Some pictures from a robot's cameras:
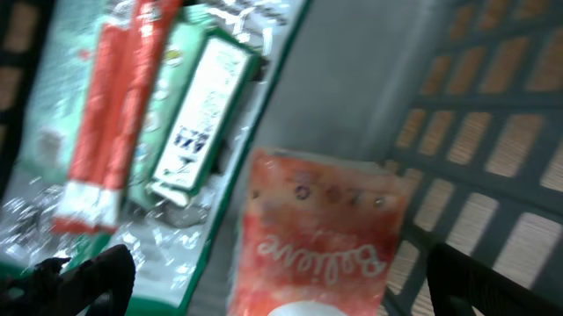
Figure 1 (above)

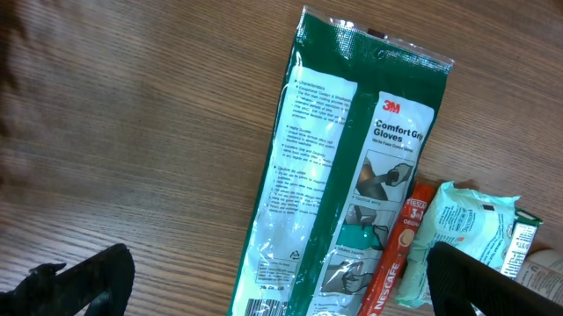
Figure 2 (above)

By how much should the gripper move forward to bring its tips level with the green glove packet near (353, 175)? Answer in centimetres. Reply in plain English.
Approximately 13.3 centimetres.
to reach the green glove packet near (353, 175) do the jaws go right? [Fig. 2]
yes
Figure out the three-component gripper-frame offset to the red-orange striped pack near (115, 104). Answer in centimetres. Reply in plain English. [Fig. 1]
Shift 8.6 centimetres to the left, 3.3 centimetres up and 7.3 centimetres forward.
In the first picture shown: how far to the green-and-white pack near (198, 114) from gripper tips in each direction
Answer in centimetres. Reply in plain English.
The fingertips need to go 4.5 centimetres to the left, 2.5 centimetres up and 7.9 centimetres forward.
